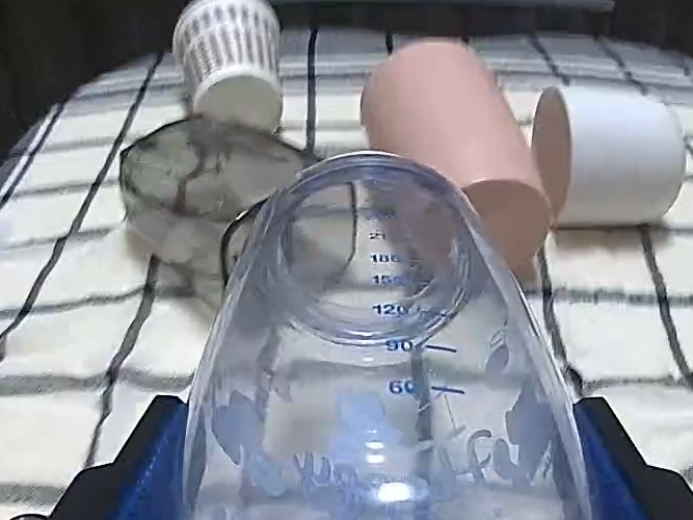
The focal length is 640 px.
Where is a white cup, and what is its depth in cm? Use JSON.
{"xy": [607, 150], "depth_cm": 26.8}
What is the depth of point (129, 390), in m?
0.222
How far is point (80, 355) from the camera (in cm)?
23.5
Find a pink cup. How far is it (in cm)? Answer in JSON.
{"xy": [434, 107], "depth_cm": 27.3}
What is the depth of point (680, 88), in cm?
44.9
